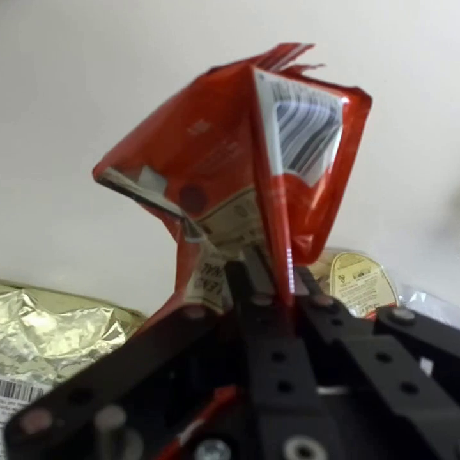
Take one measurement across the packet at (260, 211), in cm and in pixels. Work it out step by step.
Actual span ~ 6.8 cm
Edges: (206, 71), (290, 288)
Span in pixels = sqrt((290 - 206)**2 + (288 - 71)**2) = 233 px
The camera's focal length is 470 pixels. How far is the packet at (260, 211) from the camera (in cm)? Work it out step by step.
Depth = focal length * actual span / span in pixels = 470 * 6.8 / 233 = 13.7 cm
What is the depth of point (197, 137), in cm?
14.7
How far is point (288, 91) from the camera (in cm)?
13.2
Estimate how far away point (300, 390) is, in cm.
8.9
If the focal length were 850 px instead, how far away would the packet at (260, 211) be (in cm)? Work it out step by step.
Depth = focal length * actual span / span in pixels = 850 * 6.8 / 233 = 24.8 cm
